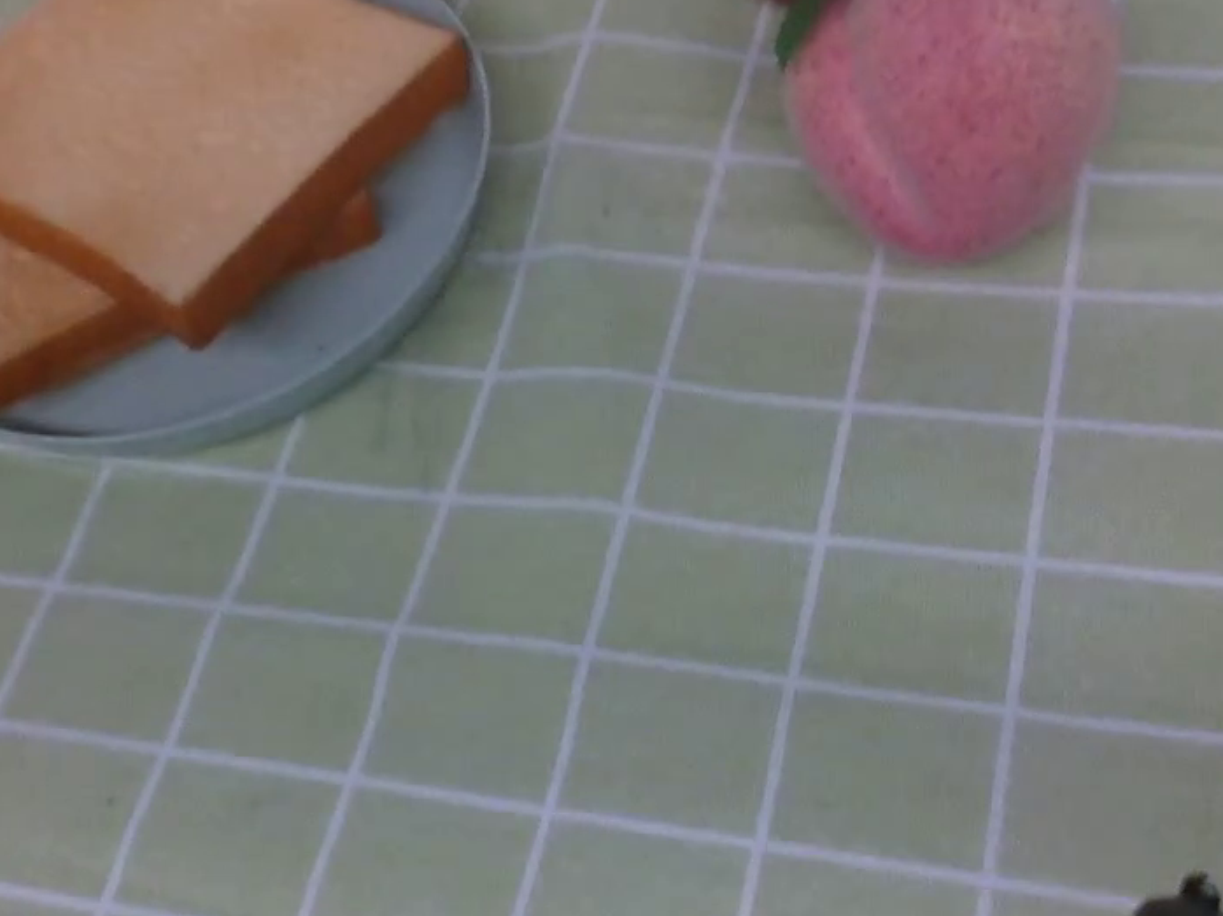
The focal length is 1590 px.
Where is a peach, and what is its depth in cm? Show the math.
Pixel: (957, 62)
Opposite edges: (789, 117), (1111, 117)
Span in pixels = 1111 - 789 = 322 px
Actual span ≈ 7.5 cm
Depth = focal length * actual span / span in pixels = 1590 * 7.5 / 322 = 37.0 cm
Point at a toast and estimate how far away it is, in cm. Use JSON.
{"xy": [162, 126], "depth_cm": 43.2}
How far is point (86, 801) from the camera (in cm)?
37.9
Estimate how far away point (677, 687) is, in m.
0.366
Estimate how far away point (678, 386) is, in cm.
40.7
